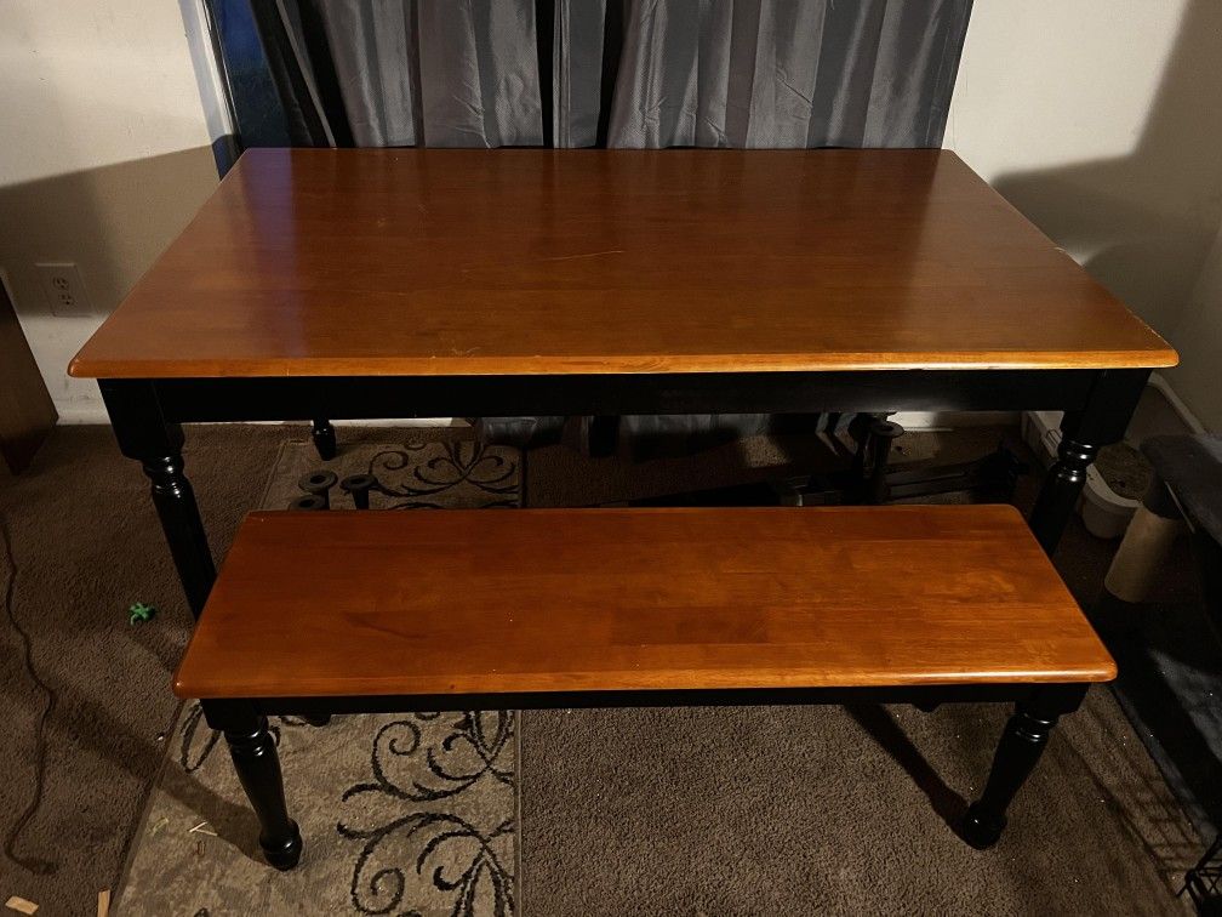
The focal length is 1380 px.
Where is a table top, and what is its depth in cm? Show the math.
Pixel: (609, 269)
Endpoints: (147, 278), (1174, 354)
Size in pixels = sqrt((1174 - 147)^2 + (354 - 278)^2) = 1030 px
Actual size ≈ 150.8 cm
Distance from the camera = focal length * actual size / size in pixels = 1380 * 150.8 / 1030 = 202.0 cm
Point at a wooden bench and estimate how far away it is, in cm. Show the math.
Pixel: (637, 624)
Endpoints: (196, 631), (1077, 616)
Size in pixels = sqrt((1077 - 196)^2 + (631 - 616)^2) = 881 px
Actual size ≈ 121.1 cm
Distance from the camera = focal length * actual size / size in pixels = 1380 * 121.1 / 881 = 189.7 cm
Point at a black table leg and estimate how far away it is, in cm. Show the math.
Pixel: (164, 480)
Endpoints: (125, 380), (203, 608)
Size in pixels = sqrt((203 - 125)^2 + (608 - 380)^2) = 241 px
Actual size ≈ 33.9 cm
Distance from the camera = focal length * actual size / size in pixels = 1380 * 33.9 / 241 = 194.1 cm
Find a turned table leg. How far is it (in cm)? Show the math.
Pixel: (258, 776)
Endpoints: (230, 701), (292, 867)
Size in pixels = sqrt((292 - 230)^2 + (867 - 701)^2) = 177 px
Actual size ≈ 24.9 cm
Distance from the camera = focal length * actual size / size in pixels = 1380 * 24.9 / 177 = 194.1 cm
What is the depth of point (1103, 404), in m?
1.944
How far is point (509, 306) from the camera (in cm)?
192.5
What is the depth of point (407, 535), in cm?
200.8
